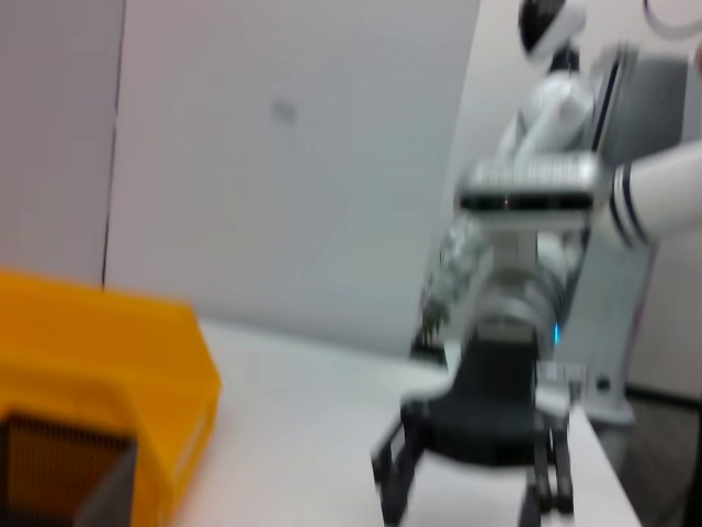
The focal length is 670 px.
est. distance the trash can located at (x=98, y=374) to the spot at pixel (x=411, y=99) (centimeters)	51.5
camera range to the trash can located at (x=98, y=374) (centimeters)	38.8
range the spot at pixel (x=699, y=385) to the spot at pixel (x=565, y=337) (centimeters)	101.7
